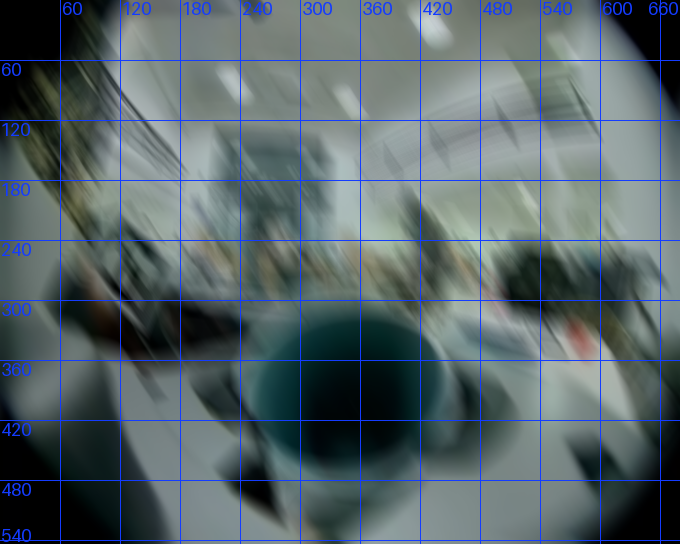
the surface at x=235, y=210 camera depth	404 centimeters
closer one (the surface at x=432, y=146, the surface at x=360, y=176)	the surface at x=432, y=146
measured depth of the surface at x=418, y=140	308 centimeters
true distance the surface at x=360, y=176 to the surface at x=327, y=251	296 centimeters
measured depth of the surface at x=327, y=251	543 centimeters
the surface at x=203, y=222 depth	346 centimeters
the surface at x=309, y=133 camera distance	429 centimeters
